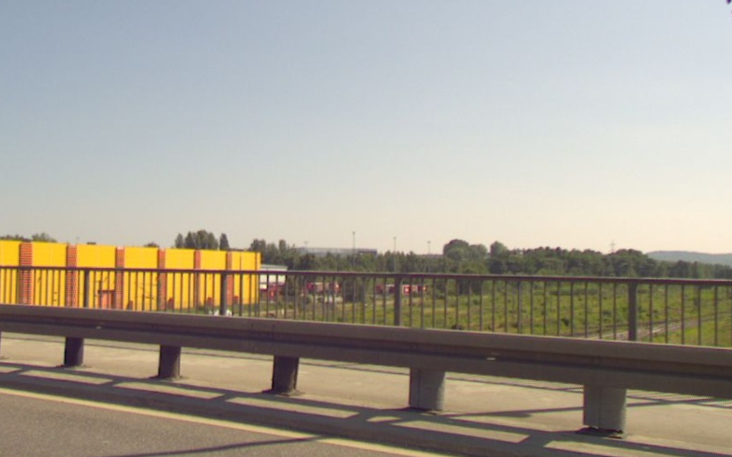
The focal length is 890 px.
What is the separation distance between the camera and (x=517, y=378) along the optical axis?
6.52 meters

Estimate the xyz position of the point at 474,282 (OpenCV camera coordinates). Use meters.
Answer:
(1.10, 0.56, 9.92)

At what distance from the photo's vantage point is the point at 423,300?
33.3 ft

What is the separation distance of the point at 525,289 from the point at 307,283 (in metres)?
2.61

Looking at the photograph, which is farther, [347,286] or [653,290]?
[347,286]

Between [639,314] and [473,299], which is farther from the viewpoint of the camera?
[473,299]

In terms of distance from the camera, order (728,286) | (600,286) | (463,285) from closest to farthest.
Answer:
1. (728,286)
2. (600,286)
3. (463,285)

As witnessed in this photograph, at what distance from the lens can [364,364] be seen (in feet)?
23.4

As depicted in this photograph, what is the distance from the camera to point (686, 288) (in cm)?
891

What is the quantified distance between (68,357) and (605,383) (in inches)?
275

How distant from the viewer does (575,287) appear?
9448 mm

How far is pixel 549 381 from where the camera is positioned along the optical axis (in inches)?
255

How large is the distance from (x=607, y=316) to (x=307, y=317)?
3446 mm

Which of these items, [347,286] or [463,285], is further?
[347,286]

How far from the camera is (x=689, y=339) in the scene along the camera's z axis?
9.02m

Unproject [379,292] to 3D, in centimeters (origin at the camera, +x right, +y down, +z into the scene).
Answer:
(12, 73, 1061)

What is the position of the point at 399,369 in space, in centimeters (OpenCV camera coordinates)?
(23, 105, 700)

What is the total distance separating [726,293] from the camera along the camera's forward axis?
8.86 meters

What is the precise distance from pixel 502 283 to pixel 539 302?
41cm

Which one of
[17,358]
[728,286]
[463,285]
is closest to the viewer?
[728,286]

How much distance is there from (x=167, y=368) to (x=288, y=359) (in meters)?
2.95

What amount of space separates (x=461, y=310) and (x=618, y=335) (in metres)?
1.58

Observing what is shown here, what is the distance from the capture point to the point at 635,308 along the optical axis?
932 cm
